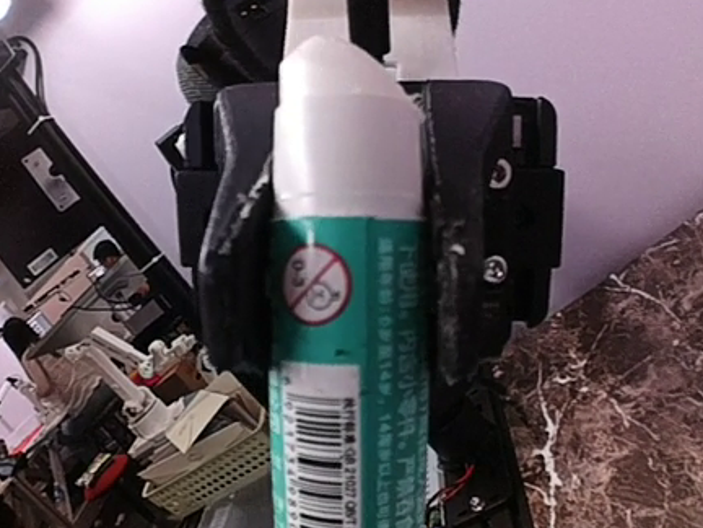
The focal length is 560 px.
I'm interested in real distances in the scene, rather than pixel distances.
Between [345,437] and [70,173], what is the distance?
29.16 inches

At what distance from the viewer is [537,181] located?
0.13 meters

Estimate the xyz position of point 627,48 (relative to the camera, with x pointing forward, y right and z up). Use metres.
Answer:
(0.597, 0.340, 0.266)

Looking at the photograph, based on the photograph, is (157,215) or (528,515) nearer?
(528,515)

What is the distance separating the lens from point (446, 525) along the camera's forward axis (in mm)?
481

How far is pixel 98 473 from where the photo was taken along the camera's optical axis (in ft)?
8.46

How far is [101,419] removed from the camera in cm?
300.0

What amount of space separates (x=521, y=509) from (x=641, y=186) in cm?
43.5

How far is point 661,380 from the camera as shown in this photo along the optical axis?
45.5 centimetres

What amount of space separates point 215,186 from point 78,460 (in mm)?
3648

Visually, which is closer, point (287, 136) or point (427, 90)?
point (287, 136)

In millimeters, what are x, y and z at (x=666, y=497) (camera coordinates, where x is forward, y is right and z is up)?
(350, 238, -175)

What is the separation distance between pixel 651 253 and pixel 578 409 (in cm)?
24.4

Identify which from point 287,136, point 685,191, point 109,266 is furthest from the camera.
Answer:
point 109,266

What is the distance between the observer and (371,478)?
7.0cm

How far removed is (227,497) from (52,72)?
0.69m

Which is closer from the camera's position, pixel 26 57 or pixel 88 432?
pixel 26 57

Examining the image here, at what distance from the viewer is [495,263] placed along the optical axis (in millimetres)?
124

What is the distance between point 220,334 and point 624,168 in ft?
2.28

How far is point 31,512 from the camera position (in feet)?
8.94

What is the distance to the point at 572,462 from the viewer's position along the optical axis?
17.86 inches

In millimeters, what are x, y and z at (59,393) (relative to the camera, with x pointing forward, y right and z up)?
(2951, -1737, -766)

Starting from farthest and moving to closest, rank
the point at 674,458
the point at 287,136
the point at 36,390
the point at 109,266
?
1. the point at 36,390
2. the point at 109,266
3. the point at 674,458
4. the point at 287,136
